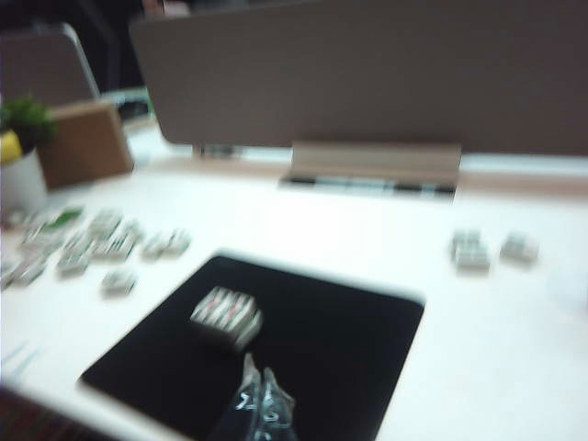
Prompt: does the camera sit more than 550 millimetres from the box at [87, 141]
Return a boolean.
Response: true

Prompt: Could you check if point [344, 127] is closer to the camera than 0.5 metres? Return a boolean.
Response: false

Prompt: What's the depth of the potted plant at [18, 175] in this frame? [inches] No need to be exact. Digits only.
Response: 37

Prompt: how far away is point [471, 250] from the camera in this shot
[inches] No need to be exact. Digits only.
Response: 24

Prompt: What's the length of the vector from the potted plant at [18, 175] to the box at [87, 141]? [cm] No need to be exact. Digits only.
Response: 18

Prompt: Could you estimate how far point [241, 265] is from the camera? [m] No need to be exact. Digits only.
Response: 0.68

